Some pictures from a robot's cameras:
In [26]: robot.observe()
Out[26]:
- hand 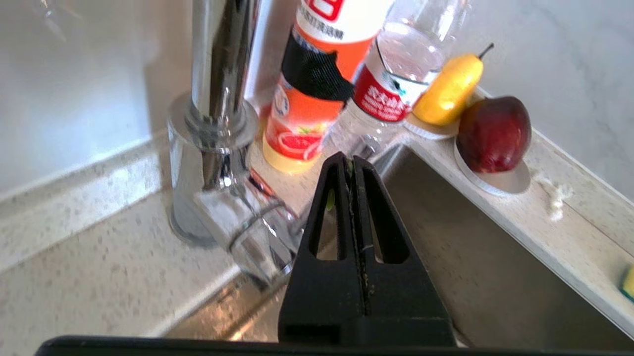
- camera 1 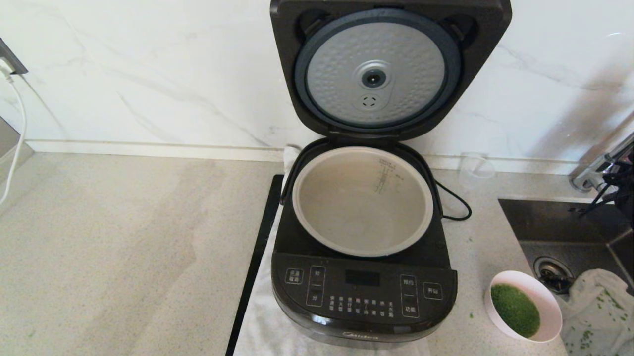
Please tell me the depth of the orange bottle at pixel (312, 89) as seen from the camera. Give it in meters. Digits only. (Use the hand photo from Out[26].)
0.213
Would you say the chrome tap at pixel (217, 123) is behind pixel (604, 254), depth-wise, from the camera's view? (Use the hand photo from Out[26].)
nope
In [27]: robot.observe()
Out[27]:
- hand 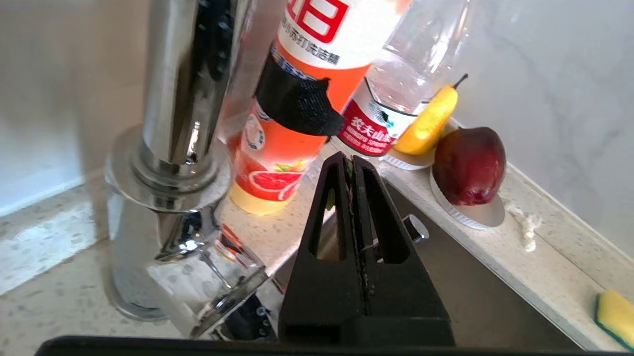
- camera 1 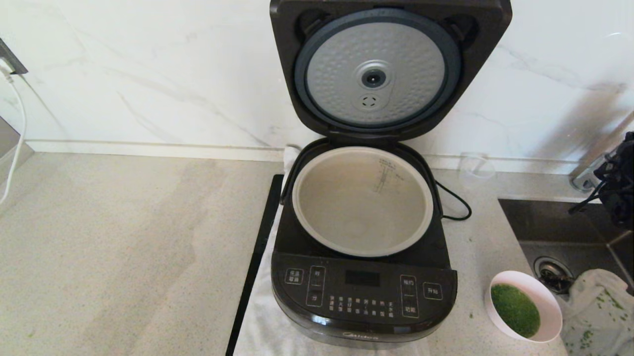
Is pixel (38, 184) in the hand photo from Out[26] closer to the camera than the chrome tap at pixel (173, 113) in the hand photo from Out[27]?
nope
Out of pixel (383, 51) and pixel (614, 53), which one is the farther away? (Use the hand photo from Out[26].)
pixel (614, 53)
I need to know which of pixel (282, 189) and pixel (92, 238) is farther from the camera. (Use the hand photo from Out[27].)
pixel (282, 189)
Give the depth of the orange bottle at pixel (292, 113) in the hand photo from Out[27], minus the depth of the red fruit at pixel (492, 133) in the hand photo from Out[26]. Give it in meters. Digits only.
-0.166
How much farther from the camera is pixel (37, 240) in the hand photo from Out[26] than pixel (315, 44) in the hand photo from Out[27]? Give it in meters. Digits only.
0.035
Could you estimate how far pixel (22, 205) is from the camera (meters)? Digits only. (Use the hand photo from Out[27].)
0.139
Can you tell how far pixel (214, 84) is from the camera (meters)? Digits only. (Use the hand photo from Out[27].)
0.089
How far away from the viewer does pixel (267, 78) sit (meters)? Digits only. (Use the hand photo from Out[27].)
0.173
